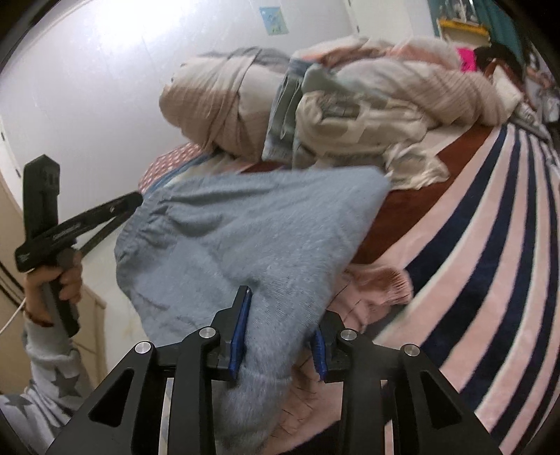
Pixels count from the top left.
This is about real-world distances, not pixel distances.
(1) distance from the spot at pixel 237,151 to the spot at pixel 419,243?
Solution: about 16.9 inches
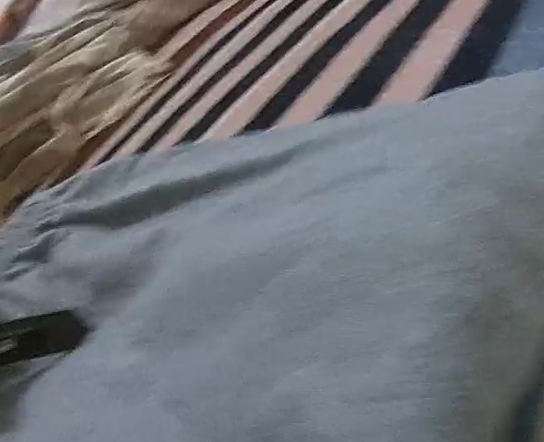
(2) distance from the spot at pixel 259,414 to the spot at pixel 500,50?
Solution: about 8.9 inches
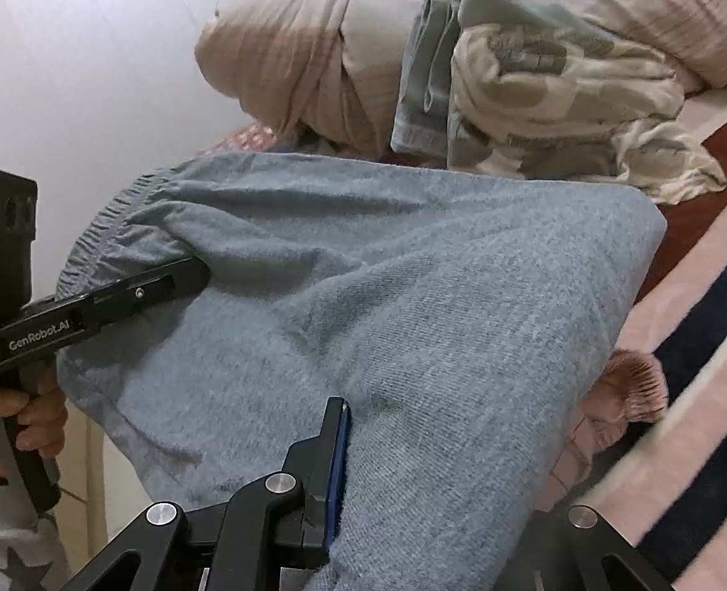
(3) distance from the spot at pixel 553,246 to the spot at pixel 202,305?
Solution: about 6.6 inches
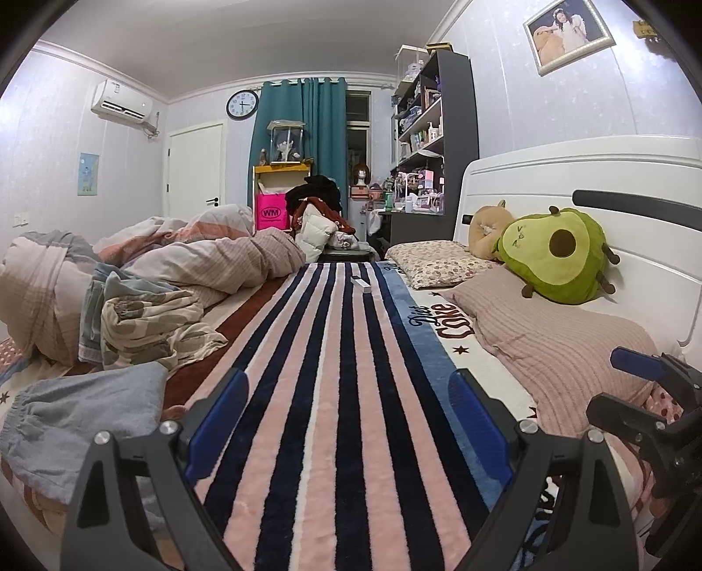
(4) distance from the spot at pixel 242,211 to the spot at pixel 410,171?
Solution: about 82.3 inches
